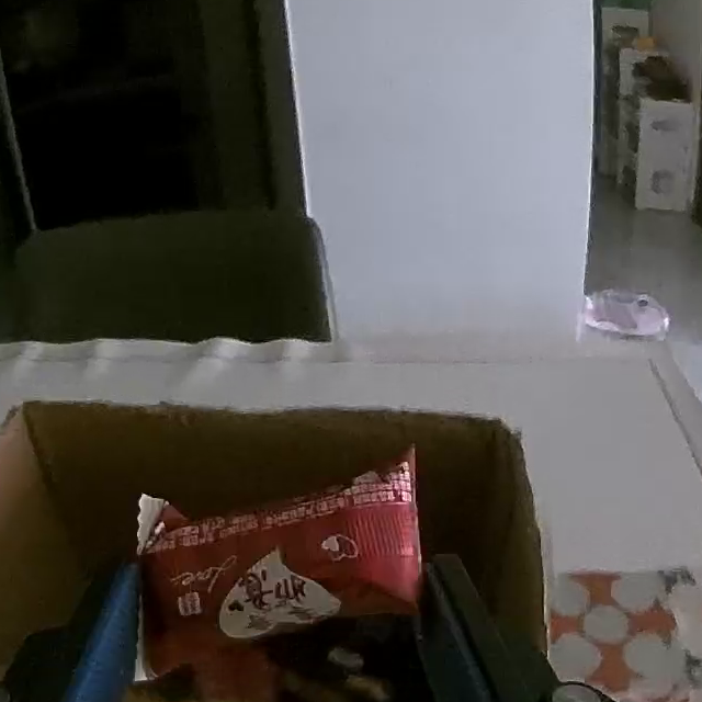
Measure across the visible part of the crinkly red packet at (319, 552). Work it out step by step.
Physical size: about 4.7 cm
Endpoints: (145, 592), (418, 530)
Apparent size = sqrt((418 - 145)^2 + (592 - 530)^2) = 280 px
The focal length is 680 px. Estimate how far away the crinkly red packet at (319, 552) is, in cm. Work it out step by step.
Depth = focal length * physical size / apparent size = 680 * 4.7 / 280 = 11.4 cm
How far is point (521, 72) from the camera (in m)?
1.14
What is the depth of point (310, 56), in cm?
118.9
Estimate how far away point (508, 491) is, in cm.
25.3
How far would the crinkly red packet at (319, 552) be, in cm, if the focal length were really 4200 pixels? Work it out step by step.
Depth = focal length * physical size / apparent size = 4200 * 4.7 / 280 = 70.5 cm
